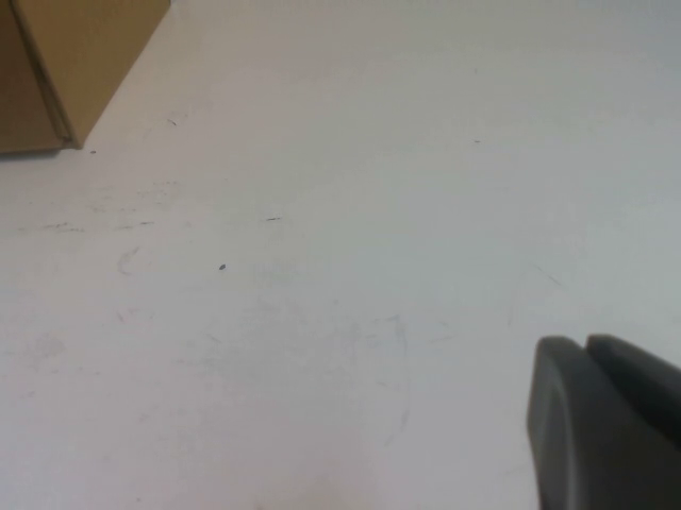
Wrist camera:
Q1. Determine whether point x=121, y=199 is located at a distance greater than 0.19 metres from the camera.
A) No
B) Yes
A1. B

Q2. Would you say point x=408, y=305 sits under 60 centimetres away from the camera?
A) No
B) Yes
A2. B

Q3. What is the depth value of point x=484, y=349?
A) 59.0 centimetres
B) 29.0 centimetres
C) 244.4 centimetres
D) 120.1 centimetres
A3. B

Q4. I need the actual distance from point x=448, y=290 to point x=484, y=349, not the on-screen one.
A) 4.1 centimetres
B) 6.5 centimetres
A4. A

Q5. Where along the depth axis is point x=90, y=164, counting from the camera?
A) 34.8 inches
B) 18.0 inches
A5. B

